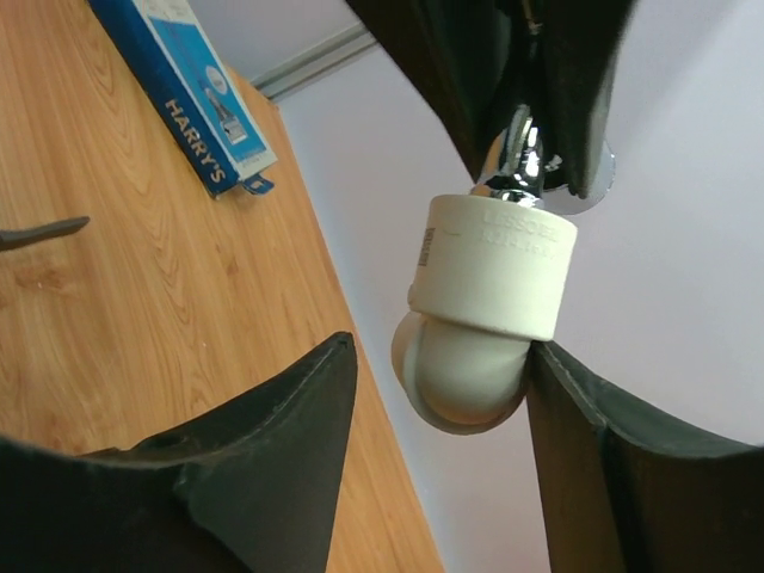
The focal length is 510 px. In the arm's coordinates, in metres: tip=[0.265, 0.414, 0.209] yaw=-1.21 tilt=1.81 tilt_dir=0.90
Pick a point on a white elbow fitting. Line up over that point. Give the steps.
White elbow fitting: at (488, 287)
Where the gripper would land: left of the image
Gap right in the image ≈ -0.015 m (as if seen from straight overhead; perspective puts the point's pixel right of the landing spot)
Gap up in the image ≈ -0.025 m
Image right, in the arm's axes = (cos(yaw), sin(yaw)) = (cos(-1.21), sin(-1.21)) = (0.353, -0.936)
Image up, in the arm's axes = (-sin(yaw), cos(yaw)) = (0.936, 0.353)
Move = gap right × image right + gap up × image up = -0.015 × (0.353, -0.936) + (-0.025) × (0.936, 0.353) = (-0.029, 0.005) m
Target = tip + move = (0.265, 0.414) + (-0.029, 0.005) = (0.236, 0.419) m
Length of the move = √((-0.029)² + 0.005²) = 0.029 m
Lined up before moving (within 0.02 m)? 0.029 ≥ 0.02, so no
